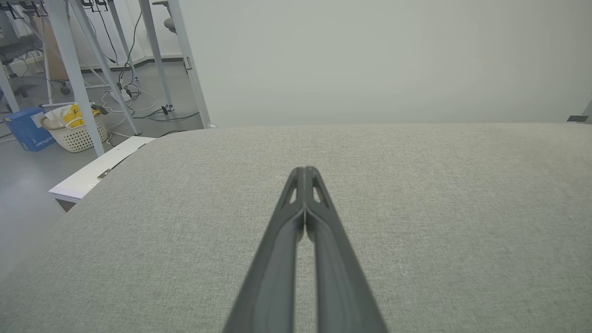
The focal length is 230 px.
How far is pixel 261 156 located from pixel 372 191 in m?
0.181

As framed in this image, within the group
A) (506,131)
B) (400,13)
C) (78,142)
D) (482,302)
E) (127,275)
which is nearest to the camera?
(482,302)

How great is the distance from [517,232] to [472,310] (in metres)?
0.113

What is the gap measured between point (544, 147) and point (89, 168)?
46.21 inches

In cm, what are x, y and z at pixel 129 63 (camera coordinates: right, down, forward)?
(-155.2, -88.1, 204.4)

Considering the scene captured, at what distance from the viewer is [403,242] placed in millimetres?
231

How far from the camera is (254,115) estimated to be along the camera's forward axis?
0.735 m

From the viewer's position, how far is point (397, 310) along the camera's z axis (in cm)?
18.5

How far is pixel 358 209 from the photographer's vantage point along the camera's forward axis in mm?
268

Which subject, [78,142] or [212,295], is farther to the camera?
[78,142]

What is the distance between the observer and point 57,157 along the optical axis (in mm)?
1185

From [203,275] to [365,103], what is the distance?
2.007ft

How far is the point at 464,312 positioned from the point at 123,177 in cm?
47.4

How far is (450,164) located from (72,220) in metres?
0.539

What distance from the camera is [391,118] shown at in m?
0.686

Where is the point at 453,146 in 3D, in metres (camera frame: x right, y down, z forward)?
(0.262, -0.019, 0.371)

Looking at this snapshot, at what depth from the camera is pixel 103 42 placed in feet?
6.960

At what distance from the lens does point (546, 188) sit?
280 mm

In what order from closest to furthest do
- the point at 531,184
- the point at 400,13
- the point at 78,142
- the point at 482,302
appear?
the point at 482,302, the point at 531,184, the point at 400,13, the point at 78,142

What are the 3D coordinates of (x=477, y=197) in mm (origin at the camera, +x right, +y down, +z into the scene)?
(225, 50, 273)

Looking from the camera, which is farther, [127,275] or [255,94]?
[255,94]

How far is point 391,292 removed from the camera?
0.195 meters

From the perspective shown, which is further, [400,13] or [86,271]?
[400,13]
